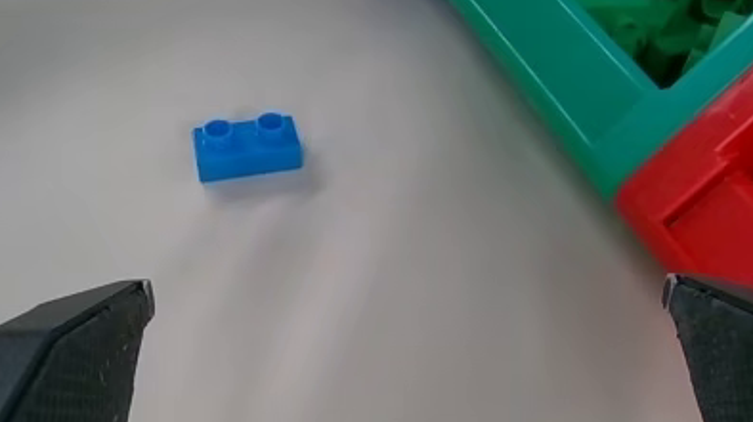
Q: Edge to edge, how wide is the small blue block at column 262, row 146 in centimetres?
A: 1.6
